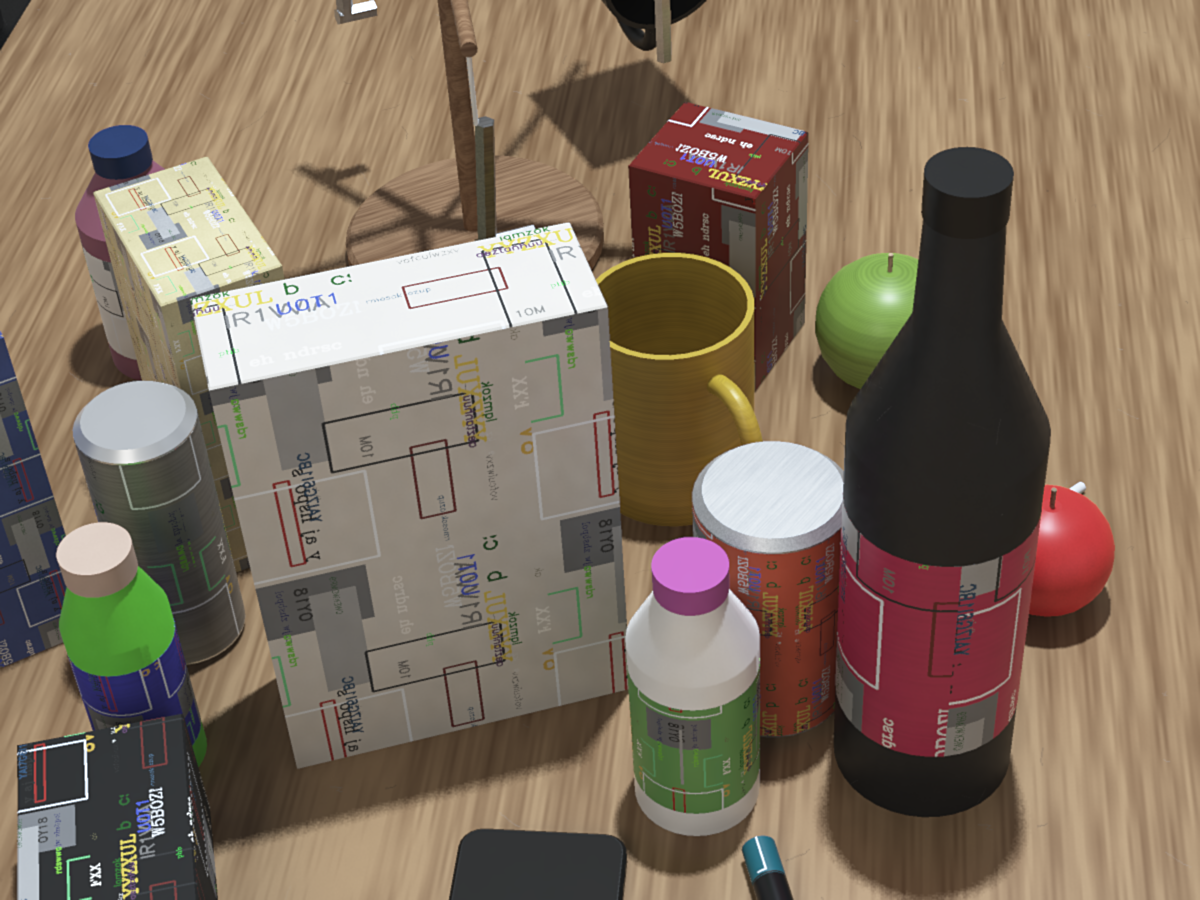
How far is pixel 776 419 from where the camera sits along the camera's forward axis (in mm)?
1063

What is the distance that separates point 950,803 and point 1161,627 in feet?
0.49

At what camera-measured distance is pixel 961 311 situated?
71.9cm

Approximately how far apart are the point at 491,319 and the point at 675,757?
196mm

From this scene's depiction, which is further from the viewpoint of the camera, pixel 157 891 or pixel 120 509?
pixel 120 509

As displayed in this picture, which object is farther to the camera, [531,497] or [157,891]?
[531,497]

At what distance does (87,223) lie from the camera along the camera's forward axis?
1.05 meters

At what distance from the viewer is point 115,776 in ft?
2.72

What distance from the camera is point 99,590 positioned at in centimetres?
83.0

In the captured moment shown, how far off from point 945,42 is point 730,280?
415 mm

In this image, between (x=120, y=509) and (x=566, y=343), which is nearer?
(x=566, y=343)

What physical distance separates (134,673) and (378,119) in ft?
1.75

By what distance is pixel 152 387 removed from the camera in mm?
897

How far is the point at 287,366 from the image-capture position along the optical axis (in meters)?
0.77

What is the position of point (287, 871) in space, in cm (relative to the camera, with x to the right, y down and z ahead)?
(-13.1, 17.7, 86.8)

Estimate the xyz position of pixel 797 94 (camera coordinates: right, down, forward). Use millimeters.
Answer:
(123, -221, 1288)

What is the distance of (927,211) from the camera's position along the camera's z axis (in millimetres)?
702

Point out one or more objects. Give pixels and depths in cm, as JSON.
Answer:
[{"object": "bottle", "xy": [694, 694], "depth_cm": 81.0}]
